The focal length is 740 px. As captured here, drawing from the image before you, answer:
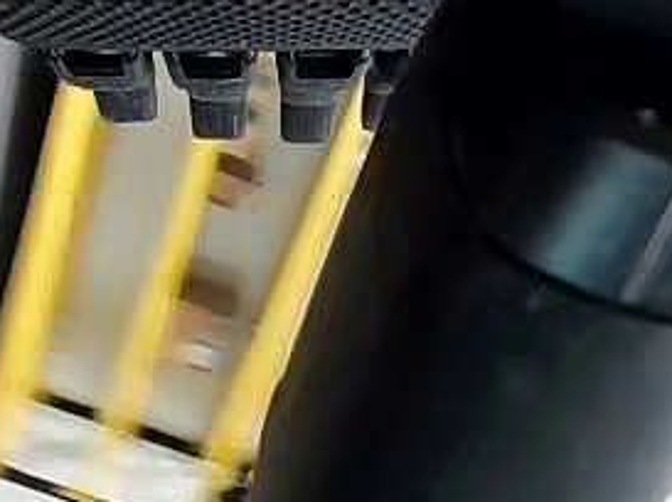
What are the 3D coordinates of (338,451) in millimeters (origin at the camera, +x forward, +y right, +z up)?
(87, 0, -22)

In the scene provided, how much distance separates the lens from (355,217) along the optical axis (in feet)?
0.265

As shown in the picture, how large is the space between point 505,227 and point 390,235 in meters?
0.013

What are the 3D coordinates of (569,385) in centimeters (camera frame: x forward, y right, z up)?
(7.2, 2.1, -1.2)

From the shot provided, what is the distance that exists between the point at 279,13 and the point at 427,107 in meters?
0.027

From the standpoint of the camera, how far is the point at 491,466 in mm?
79

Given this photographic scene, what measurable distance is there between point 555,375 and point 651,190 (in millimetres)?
20

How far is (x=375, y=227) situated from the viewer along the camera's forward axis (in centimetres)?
7.7

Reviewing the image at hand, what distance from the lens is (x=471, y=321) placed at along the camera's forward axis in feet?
0.236

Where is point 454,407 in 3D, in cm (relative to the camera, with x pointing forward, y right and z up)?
(7.7, 1.2, -1.5)

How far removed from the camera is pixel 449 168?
0.069 meters

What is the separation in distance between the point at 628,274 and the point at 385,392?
2.8cm

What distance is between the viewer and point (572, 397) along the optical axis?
2.87 inches

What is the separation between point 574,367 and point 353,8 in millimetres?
45

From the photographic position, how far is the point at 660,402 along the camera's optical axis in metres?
0.074

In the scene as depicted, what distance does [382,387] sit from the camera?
3.15 inches

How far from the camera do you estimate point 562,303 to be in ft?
0.224
